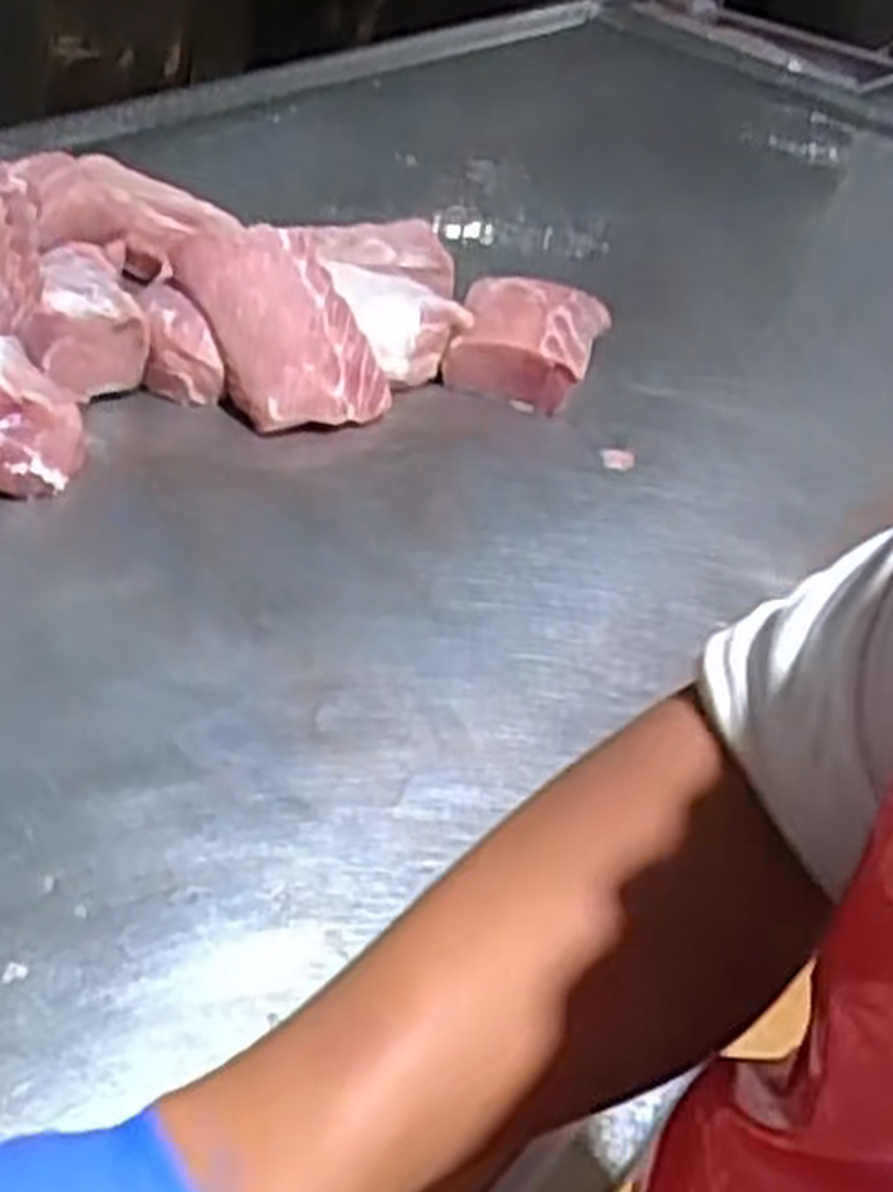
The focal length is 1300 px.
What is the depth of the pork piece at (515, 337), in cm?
120.0
